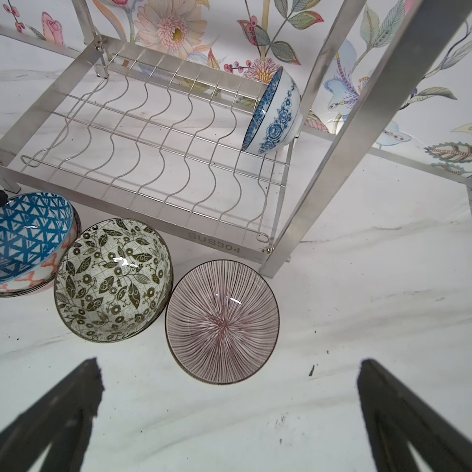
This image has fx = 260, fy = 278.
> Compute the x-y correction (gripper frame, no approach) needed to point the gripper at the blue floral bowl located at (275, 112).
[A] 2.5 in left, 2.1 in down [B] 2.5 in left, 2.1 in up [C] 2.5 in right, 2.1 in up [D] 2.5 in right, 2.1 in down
[C]
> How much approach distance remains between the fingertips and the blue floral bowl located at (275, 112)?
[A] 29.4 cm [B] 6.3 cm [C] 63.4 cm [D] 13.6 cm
[A]
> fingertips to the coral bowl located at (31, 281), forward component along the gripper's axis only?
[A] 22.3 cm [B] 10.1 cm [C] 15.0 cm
[C]
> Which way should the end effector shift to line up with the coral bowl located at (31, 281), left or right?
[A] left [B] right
[A]
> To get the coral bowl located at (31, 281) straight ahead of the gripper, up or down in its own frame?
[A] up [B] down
[B]
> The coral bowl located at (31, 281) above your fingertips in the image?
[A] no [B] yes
[B]
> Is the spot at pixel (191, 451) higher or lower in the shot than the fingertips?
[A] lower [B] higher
[A]
